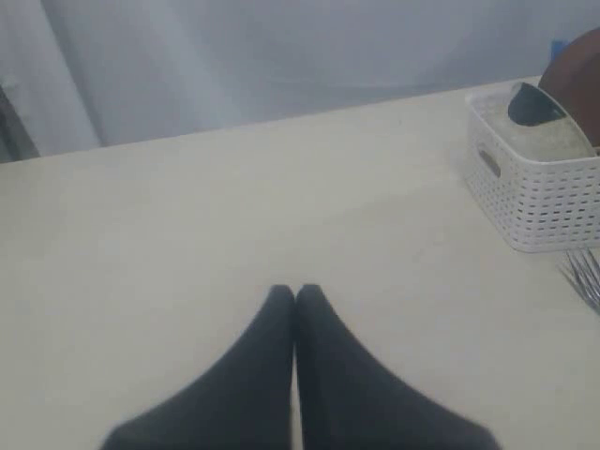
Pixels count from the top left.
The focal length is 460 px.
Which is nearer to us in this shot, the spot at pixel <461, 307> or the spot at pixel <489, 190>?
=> The spot at pixel <461, 307>.
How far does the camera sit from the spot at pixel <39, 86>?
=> 658 millimetres.
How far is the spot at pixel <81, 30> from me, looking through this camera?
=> 623 millimetres.
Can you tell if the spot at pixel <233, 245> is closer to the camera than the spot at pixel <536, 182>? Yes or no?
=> No.
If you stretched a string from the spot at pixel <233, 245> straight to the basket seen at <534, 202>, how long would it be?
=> 258 millimetres.
